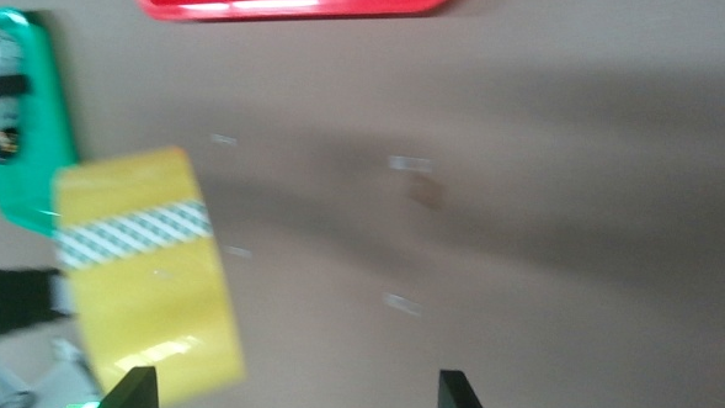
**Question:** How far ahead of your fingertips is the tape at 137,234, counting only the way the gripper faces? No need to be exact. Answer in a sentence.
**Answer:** It's 77 millimeters.

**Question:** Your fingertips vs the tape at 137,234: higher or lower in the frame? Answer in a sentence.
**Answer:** In the frame, the fingertips appear lower than the tape at 137,234.

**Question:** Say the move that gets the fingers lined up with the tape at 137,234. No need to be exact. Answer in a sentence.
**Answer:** The move is 86 millimeters to the left and 37 millimeters up.

